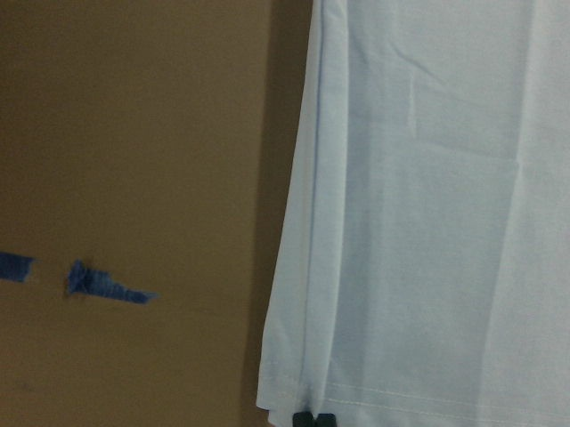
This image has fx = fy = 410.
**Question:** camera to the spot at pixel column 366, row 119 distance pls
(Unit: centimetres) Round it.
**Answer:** 20 centimetres

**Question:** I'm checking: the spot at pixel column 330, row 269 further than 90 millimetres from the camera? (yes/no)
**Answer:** yes

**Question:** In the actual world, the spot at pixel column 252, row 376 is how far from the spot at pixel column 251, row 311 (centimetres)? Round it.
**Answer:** 3 centimetres

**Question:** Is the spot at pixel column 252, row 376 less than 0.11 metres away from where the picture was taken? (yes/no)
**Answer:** no

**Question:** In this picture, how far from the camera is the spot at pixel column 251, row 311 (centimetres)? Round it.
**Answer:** 18 centimetres

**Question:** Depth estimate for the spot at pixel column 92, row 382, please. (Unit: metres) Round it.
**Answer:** 0.17 metres

